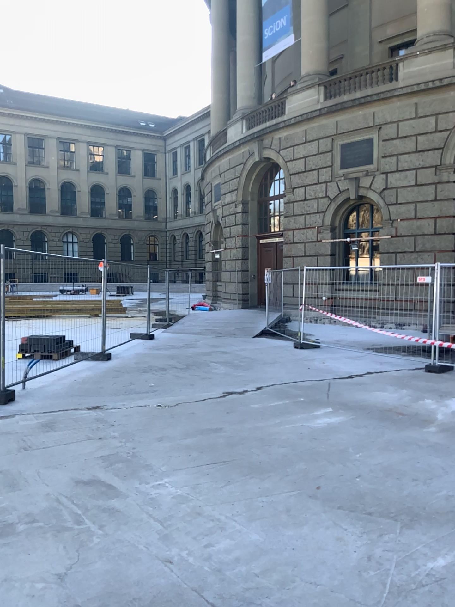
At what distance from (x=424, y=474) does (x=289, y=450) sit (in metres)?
1.16

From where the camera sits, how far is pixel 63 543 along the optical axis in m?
2.90

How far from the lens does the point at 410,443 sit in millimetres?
4719

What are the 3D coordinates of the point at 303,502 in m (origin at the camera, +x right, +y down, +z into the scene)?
(0.54, 1.44, 3.48)

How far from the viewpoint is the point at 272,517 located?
327 cm

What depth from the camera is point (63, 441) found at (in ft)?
15.3

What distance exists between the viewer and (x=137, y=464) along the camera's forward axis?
414cm

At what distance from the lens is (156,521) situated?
3.17 metres

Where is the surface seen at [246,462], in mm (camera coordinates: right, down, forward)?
(170, 1412, 4242)

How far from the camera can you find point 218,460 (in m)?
4.28

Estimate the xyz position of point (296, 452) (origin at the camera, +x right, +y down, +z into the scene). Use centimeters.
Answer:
(63, 141, 449)

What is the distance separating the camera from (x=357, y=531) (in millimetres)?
3107

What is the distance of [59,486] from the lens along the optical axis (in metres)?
3.68

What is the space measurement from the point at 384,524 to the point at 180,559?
1.35 m
